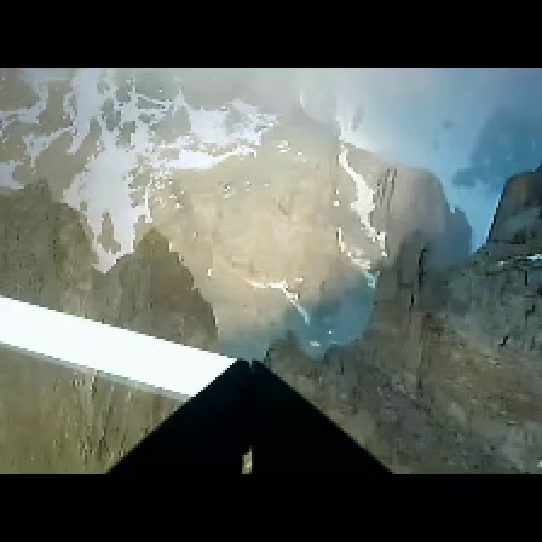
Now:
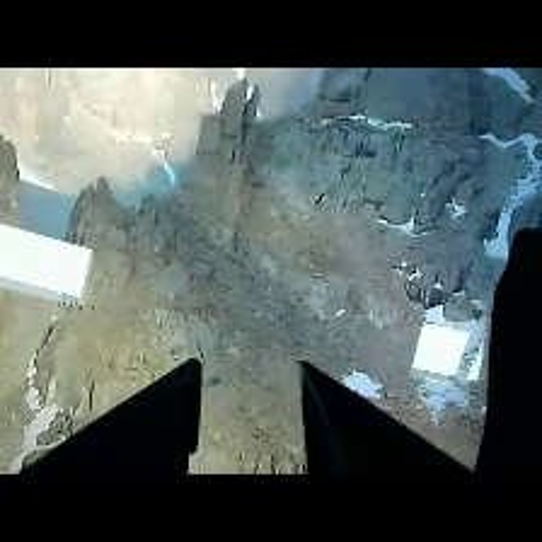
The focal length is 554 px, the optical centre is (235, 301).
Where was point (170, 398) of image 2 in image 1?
on the gripper
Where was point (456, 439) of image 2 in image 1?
out of view
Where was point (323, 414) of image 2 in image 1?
on the gripper
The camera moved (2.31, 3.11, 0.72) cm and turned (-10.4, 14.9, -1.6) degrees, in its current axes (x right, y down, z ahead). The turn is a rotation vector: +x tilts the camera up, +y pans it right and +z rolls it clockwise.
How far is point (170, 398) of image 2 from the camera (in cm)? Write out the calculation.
Same point in image 1: it moves with the camera, so can't triangulate
Depth: about 13.7 cm
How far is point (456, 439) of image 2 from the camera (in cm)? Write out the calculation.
Same point in image 1: out of view, so can't triangulate
Depth: about 40.8 cm
